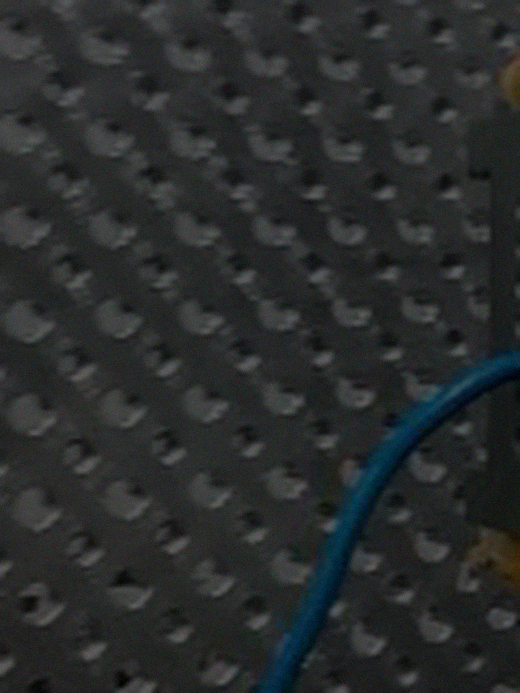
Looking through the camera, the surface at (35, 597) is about 267mm away.
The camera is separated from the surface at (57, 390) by 266mm.
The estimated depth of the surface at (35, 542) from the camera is 264mm.
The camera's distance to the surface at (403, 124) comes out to 300mm.
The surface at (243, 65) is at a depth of 284mm.
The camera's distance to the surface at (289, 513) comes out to 287mm.
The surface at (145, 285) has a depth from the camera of 274mm.
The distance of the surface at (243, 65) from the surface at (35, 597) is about 123mm.
